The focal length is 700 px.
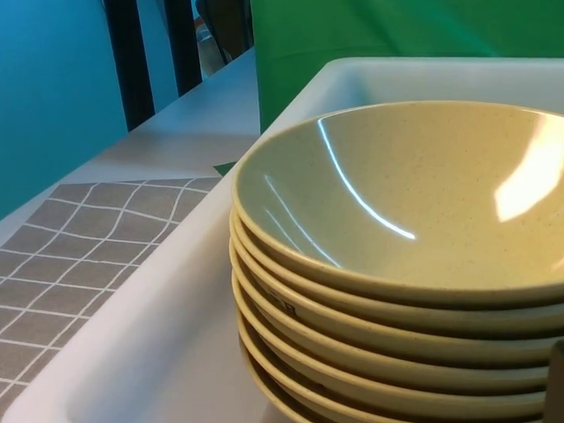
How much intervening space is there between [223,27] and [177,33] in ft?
4.459

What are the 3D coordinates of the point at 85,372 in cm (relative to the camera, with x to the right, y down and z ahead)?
(-8.0, 6.6, 29.5)

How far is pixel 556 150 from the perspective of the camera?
16.35 inches

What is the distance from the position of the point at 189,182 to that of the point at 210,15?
1.983m

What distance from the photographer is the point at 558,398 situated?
10.7 cm

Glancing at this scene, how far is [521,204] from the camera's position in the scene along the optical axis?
1.383 ft

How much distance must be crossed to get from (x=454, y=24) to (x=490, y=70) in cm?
6.7

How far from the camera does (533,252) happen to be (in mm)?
397

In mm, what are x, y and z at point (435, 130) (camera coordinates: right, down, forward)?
(102, -54, 458)

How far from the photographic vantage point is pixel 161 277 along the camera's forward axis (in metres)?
0.357

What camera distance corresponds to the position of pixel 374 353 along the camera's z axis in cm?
29.6

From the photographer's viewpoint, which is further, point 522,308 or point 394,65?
point 394,65

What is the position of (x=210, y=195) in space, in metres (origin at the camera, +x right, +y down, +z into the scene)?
(-0.042, -0.010, 0.424)

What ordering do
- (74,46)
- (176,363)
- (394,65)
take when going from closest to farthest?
(176,363), (394,65), (74,46)

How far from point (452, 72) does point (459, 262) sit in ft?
0.980

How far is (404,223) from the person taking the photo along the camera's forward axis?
1.454ft

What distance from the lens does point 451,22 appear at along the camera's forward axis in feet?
2.228

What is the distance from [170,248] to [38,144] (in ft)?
6.284

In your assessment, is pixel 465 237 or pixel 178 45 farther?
pixel 178 45

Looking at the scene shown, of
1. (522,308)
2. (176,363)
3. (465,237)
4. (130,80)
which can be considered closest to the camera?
(522,308)

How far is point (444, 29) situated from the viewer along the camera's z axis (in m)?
0.685

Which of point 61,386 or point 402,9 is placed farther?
point 402,9

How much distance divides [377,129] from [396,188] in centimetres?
4.2
